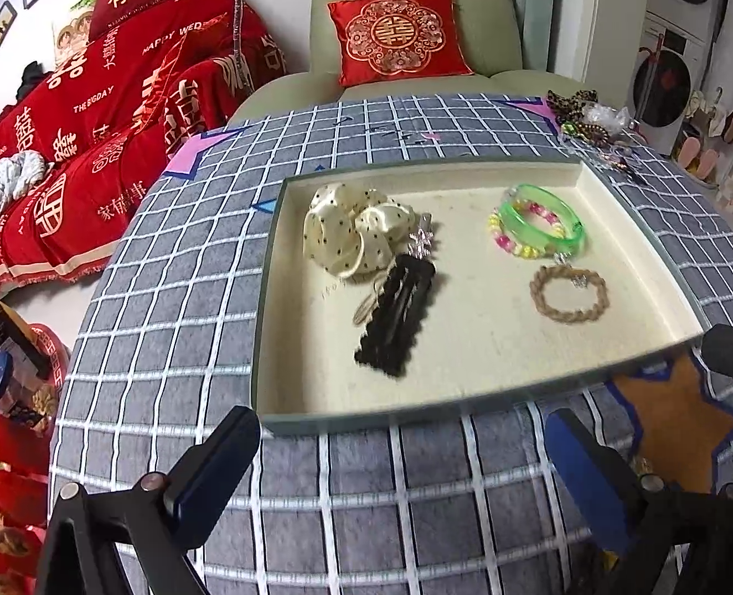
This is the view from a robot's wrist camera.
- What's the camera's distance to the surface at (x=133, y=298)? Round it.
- around 27 cm
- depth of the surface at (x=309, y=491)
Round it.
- around 16 cm
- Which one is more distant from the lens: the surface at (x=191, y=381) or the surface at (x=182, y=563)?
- the surface at (x=191, y=381)
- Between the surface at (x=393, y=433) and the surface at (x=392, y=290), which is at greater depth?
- the surface at (x=392, y=290)
